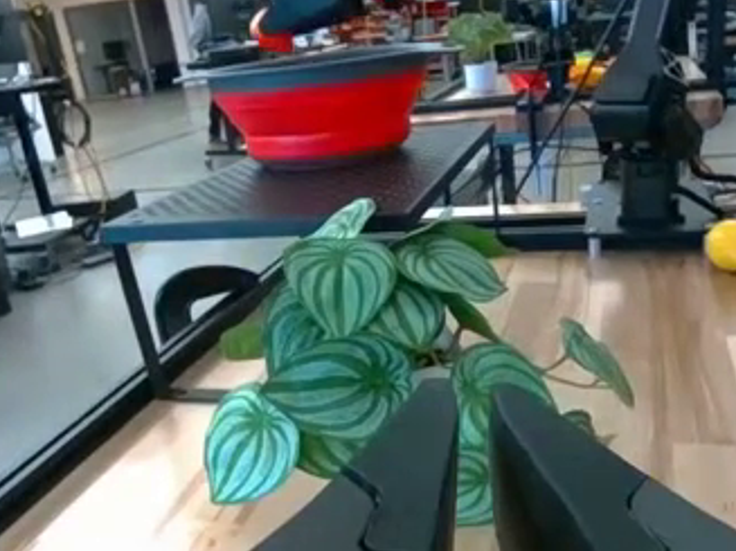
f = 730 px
[request] Pick the nearer of point <201, 405> and point <352, 250>. Reply in plain English.
[reply] Between point <201, 405> and point <352, 250>, the one closer to the camera is point <352, 250>.
[request] How far from point <66, 457> is point <145, 457>? Reply in plain English.
[reply] As the crow flies, point <145, 457> to point <66, 457> is 5.1 centimetres.
[request] Find the depth of point <480, 446>. Reply in plain English.
[reply] Along the camera's viewing axis, point <480, 446> is 35.7 centimetres out.
[request] What's the distance from my viewpoint to point <361, 136>? Reply in plain English.
[reply] Along the camera's viewing axis, point <361, 136> is 62.9 centimetres out.
[request] Give me the depth of point <145, 457>. Reply in plain English.
[reply] The depth of point <145, 457> is 49.9 centimetres.
[request] What's the z-distance of point <66, 457> from the camera? Reply in plain English.
[reply] Point <66, 457> sits 49.3 centimetres from the camera.
